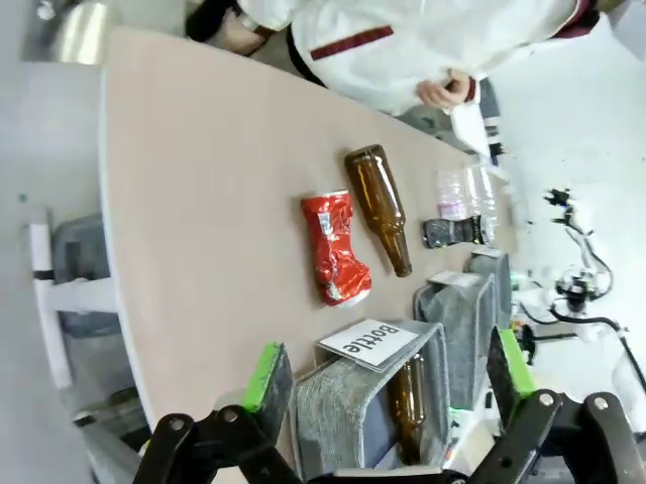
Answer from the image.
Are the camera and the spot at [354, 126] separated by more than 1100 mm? No.
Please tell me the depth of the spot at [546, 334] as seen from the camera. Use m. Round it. I'd say 2.29 m.
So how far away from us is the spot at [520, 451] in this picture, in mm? Approximately 66 mm.
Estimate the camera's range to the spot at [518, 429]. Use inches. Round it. That's 3 in.
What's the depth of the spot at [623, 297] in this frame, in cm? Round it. Approximately 243 cm.
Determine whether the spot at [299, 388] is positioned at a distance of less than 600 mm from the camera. Yes.
